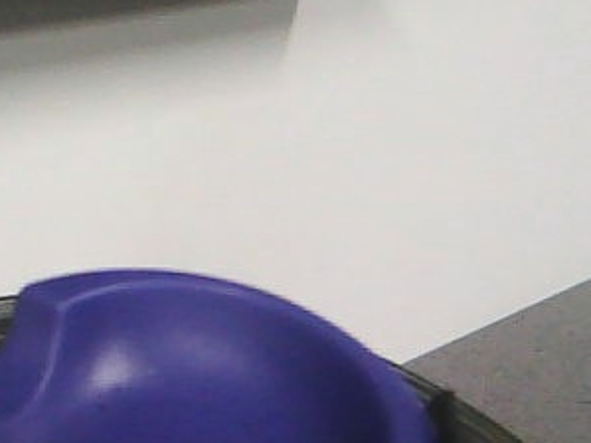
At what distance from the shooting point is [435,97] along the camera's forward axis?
649 mm

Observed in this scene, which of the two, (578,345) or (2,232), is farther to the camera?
(578,345)

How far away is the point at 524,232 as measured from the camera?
754mm

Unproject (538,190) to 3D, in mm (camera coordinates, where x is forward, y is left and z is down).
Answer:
(750, -177, -23)

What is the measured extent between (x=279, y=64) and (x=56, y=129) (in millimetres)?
144

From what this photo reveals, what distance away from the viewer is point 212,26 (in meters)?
0.519

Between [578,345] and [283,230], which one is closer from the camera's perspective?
[283,230]

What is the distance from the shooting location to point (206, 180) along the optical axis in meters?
0.543

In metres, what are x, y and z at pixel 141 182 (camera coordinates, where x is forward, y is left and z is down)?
(0.515, 0.082, -0.021)

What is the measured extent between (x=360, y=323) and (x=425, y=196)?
0.095 m

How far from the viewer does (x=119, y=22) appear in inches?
18.94

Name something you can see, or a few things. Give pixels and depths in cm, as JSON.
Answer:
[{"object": "white wall", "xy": [127, 137], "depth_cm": 50.2}]

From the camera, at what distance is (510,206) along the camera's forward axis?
2.409 ft

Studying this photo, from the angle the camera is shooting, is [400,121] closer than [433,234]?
Yes

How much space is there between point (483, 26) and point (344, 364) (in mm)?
573

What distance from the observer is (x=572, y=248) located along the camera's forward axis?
31.43 inches

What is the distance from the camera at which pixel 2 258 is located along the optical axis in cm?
47.1

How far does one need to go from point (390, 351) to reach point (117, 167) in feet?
0.892
